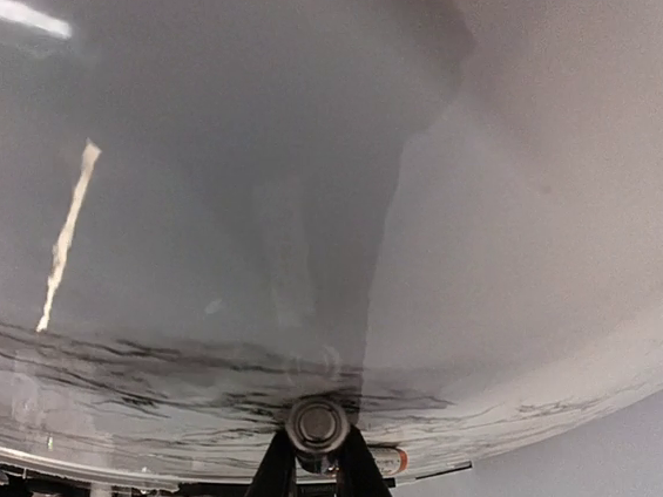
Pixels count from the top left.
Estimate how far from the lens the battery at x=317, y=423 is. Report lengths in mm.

~70 millimetres.

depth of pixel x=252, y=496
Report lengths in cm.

~6 centimetres.

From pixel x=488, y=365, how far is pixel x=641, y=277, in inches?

~1 inch.

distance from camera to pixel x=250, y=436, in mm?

~94 millimetres.

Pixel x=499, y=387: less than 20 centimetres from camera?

Yes.

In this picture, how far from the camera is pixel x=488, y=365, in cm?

~6 centimetres.

